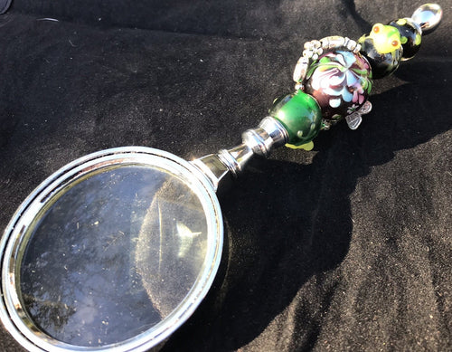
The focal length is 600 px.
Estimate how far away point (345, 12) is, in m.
0.235
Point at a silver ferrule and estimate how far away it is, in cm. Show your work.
Location: (242, 152)
Edges: (206, 176), (283, 126)
Apparent size = sqrt((283 - 206)**2 + (176 - 126)**2) = 92 px
True size ~ 2.8 cm
Distance = focal length * true size / apparent size = 600 * 2.8 / 92 = 18.3 cm
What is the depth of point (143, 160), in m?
0.182
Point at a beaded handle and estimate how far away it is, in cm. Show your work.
Location: (326, 90)
Edges: (209, 177), (438, 5)
Apparent size = sqrt((438 - 209)**2 + (177 - 5)**2) = 286 px
True size ~ 9.0 cm
Distance = focal length * true size / apparent size = 600 * 9.0 / 286 = 18.9 cm
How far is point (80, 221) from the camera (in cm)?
17.6
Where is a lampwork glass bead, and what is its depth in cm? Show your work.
Location: (339, 83)
Edges: (324, 118), (352, 52)
Apparent size = sqrt((352 - 324)**2 + (118 - 52)**2) = 72 px
True size ~ 2.2 cm
Distance = focal length * true size / apparent size = 600 * 2.2 / 72 = 18.3 cm
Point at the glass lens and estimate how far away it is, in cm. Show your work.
Location: (113, 255)
Edges: (33, 320), (191, 188)
Apparent size = sqrt((191 - 33)**2 + (320 - 188)**2) = 206 px
True size ~ 5.9 cm
Distance = focal length * true size / apparent size = 600 * 5.9 / 206 = 17.2 cm
